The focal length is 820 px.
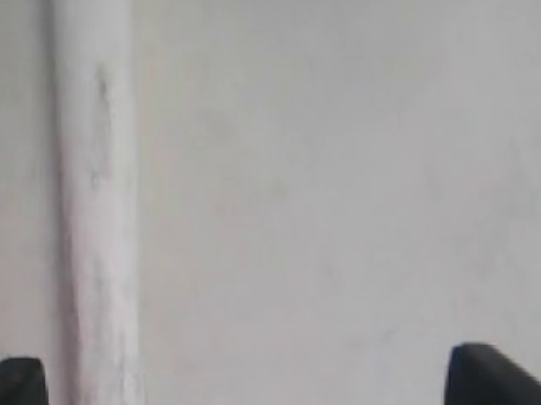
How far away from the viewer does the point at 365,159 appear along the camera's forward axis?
0.16m

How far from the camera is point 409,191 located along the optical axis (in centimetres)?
16.0

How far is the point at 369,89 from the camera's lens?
0.507 ft

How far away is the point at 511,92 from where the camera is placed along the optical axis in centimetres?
15.7

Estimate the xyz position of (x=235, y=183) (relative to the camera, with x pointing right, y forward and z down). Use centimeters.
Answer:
(-0.7, 15.7, -0.4)

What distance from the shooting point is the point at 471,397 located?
10.8 cm

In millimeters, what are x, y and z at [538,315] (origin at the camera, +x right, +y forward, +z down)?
(53, 168, 22)

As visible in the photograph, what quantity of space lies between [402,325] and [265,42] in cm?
6.2

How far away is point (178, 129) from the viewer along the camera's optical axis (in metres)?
0.15

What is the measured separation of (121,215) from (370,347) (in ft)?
0.19

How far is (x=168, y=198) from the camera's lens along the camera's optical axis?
0.513ft

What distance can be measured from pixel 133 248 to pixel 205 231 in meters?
0.01

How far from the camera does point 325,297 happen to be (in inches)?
6.44

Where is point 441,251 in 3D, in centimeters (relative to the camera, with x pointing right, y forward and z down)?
(3.3, 16.3, 1.0)

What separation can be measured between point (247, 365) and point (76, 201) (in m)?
0.05

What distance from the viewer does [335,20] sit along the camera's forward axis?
5.95 inches

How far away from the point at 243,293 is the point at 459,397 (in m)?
0.06
